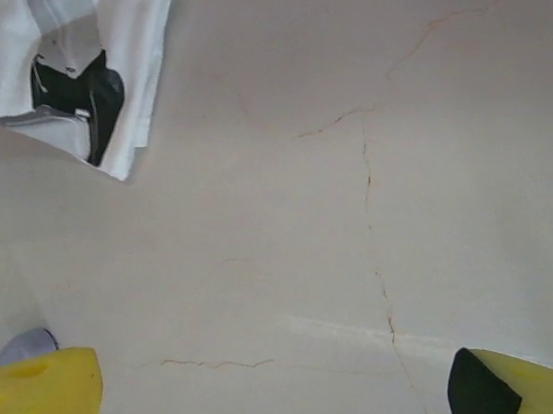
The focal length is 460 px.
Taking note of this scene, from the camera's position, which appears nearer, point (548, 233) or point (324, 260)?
point (548, 233)

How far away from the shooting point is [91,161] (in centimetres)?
30.6

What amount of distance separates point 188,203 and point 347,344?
5.01 inches

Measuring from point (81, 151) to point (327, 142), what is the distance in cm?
17.6

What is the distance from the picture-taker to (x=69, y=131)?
307mm

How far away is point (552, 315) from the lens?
19.4cm

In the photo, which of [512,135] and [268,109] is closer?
[512,135]

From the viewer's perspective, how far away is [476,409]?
0.083 metres

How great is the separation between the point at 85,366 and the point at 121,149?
0.234 metres

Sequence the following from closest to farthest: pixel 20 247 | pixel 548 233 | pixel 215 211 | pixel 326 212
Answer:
pixel 548 233
pixel 326 212
pixel 215 211
pixel 20 247

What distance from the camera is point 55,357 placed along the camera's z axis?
84mm

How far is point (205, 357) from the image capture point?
0.981 ft

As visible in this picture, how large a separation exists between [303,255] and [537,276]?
11.1 centimetres

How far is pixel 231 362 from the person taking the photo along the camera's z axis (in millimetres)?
289

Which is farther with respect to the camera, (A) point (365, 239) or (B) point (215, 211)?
(B) point (215, 211)

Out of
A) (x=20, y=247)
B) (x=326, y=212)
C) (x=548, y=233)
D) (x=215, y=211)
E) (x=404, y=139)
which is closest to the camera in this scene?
(x=548, y=233)

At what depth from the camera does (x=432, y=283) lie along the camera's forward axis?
0.218 metres

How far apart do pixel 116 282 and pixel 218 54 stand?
0.181 meters

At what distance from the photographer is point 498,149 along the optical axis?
0.196 meters

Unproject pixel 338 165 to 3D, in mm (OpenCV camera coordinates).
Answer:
(32, -21, 234)

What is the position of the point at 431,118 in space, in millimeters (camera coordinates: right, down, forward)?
(70, -40, 209)

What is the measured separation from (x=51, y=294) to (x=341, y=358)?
0.845 feet

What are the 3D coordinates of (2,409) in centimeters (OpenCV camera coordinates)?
(-4.0, 2.9, 6.5)
